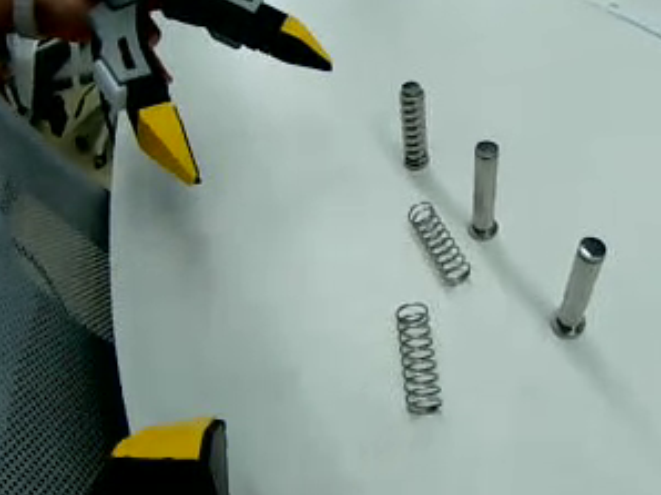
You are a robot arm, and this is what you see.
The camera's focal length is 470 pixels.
distance from camera to the bare pin @ <580, 287>? No need to be exact.
around 18cm

How much distance separates the camera from point <426, 480>? No need to be exact.
around 18cm

Does point <606, 176> lie beyond 60cm of the camera?
nope

